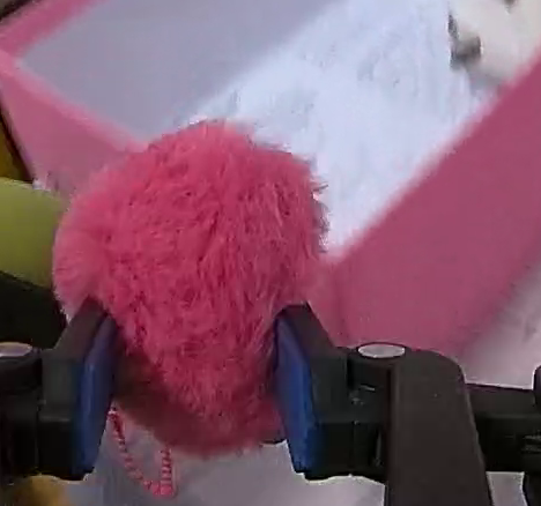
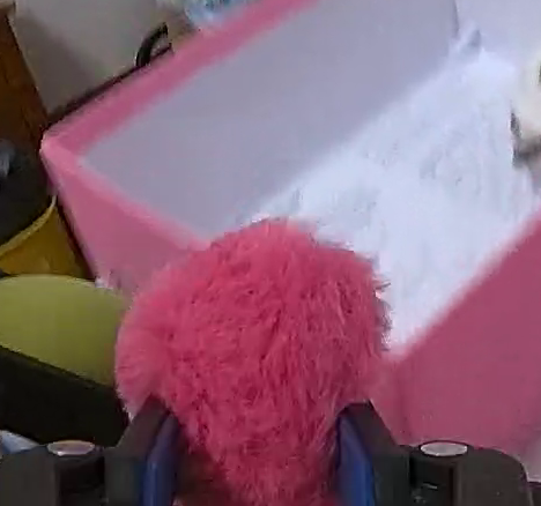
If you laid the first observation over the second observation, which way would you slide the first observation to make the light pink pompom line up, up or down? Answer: down
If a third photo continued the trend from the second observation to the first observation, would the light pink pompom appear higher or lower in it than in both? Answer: higher
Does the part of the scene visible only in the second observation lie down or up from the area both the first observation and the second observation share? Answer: up
